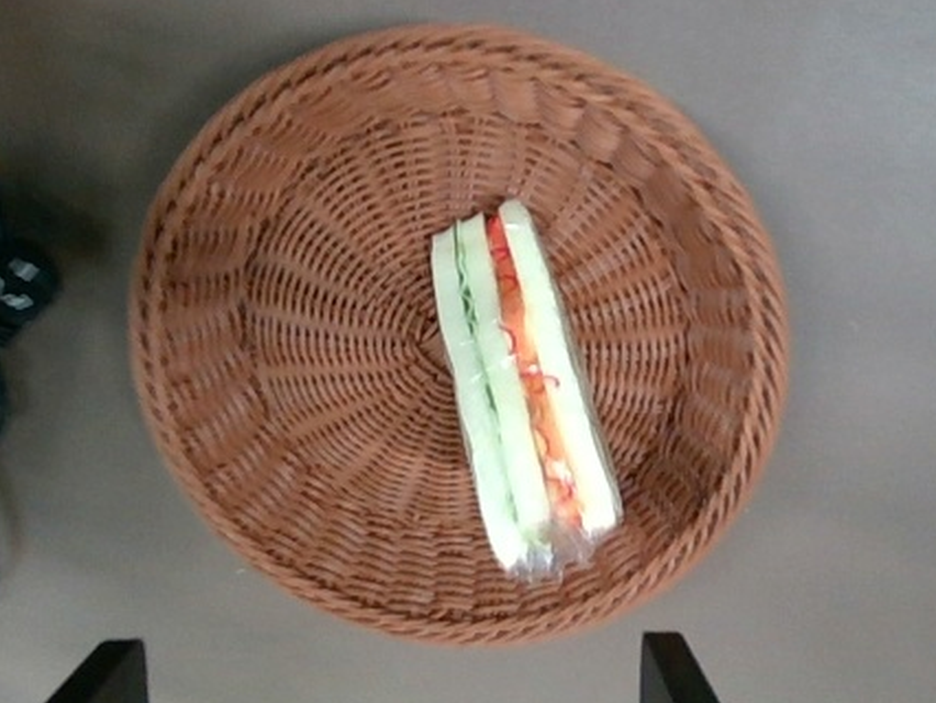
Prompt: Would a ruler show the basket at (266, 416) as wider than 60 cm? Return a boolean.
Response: false

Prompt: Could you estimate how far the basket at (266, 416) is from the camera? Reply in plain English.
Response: The camera depth at the basket at (266, 416) is 43.0 cm.

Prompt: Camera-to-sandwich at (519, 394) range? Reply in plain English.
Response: The sandwich at (519, 394) lies at roughly 32.8 cm from the camera.

